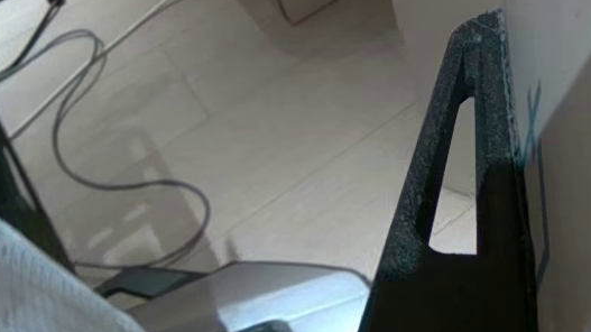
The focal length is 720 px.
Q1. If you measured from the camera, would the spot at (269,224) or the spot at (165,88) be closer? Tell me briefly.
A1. Closer: the spot at (269,224)

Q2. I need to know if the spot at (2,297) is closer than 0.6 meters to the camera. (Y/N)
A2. Y

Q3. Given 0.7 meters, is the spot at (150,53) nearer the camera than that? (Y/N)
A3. N

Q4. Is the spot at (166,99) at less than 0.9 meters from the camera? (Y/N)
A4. N

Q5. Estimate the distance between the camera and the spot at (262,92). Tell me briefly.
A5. Around 1.25 meters.

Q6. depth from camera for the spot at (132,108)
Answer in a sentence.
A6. It's about 1.31 meters away.

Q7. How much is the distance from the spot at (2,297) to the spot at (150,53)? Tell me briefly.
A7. Around 1.02 meters.

